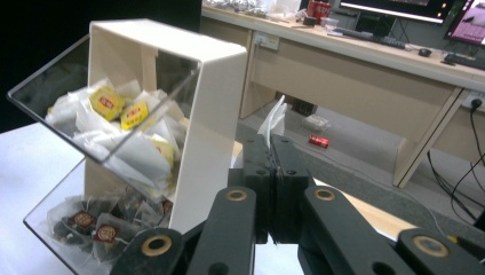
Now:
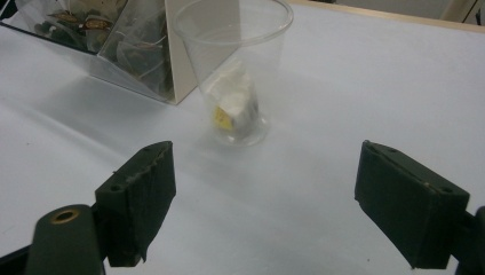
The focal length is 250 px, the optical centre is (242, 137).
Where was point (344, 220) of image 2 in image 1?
out of view
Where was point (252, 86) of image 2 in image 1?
out of view
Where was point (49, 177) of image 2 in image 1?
out of view
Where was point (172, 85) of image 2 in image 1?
out of view
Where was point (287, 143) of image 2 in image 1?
out of view
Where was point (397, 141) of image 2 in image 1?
out of view
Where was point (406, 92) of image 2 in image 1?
out of view
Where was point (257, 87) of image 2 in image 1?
out of view
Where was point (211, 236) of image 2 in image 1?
out of view
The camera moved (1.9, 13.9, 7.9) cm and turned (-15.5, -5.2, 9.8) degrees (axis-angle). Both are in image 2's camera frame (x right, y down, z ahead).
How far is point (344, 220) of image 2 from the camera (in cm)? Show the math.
Match in image 1: out of view, so can't triangulate
Estimated depth ~ 15.7 cm
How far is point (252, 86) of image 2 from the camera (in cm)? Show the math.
Match in image 1: out of view, so can't triangulate
Estimated depth ~ 15.5 cm
